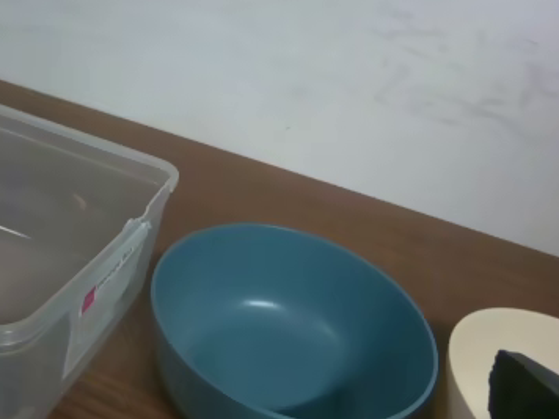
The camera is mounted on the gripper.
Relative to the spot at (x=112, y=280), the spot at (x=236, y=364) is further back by 2.9 inches.
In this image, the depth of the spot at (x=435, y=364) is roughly 11.4 inches.
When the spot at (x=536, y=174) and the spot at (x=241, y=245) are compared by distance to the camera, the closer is the spot at (x=241, y=245).
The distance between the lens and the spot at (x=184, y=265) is 12.8 inches.
